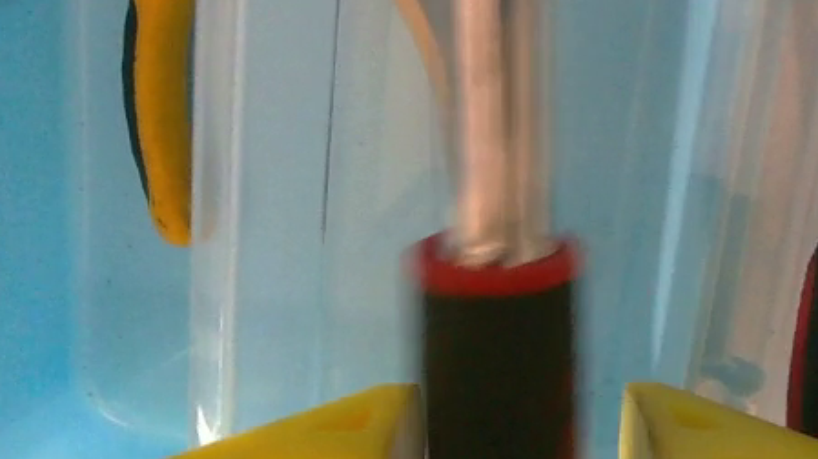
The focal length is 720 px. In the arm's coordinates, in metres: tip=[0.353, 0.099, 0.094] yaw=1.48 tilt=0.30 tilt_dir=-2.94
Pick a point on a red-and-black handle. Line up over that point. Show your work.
Red-and-black handle: at (500, 328)
Going straight down, the gripper lands at: (522, 419)
Gap right in the picture ≈ -0.001 m
Gap up in the picture ≈ 0.020 m
Picture right, in the arm's axes = (cos(yaw), sin(yaw)) = (cos(1.48), sin(1.48)) = (0.091, 0.996)
Picture up, in the arm's axes = (-sin(yaw), cos(yaw)) = (-0.996, 0.091)
Move = gap right × picture right + gap up × picture up = -0.001 × (0.091, 0.996) + 0.020 × (-0.996, 0.091) = (-0.020, 0.001) m
Goal = tip + move = (0.353, 0.099) + (-0.020, 0.001) = (0.333, 0.100) m
Distance to move = √((-0.020)² + 0.001²) = 0.02002 m
Lined up before the move (within 0.02 m)? 0.02002 ≥ 0.02, so no
